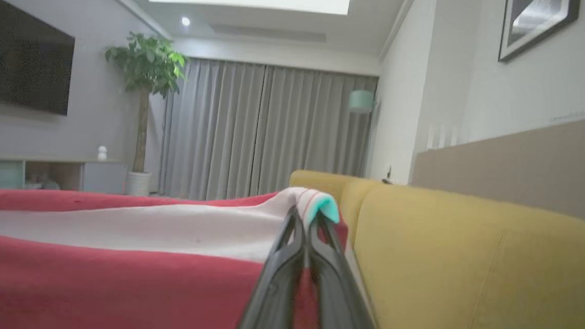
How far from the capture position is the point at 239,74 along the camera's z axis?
378.4cm

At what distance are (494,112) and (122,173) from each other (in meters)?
3.16

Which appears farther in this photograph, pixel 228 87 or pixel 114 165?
pixel 228 87

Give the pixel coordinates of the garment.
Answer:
(102, 275)

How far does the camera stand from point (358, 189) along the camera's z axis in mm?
1597

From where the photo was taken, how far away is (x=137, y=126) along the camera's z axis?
3.37 meters

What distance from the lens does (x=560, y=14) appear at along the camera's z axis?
89.2 cm

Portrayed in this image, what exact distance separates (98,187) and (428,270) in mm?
2831

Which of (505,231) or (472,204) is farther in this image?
(472,204)

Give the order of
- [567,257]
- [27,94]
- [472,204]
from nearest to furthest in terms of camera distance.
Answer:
[567,257] → [472,204] → [27,94]

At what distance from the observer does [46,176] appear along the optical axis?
7.286 ft

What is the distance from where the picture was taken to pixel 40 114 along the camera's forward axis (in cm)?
224.5

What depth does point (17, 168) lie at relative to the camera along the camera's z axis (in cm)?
177.4

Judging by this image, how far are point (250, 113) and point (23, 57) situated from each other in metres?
2.27

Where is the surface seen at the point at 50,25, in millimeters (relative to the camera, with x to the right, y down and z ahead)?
(-1969, -1137, 2167)

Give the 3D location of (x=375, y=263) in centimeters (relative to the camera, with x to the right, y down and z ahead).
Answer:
(28.3, 33.9, 82.9)

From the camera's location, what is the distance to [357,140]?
3552mm

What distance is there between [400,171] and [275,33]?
101.52 inches
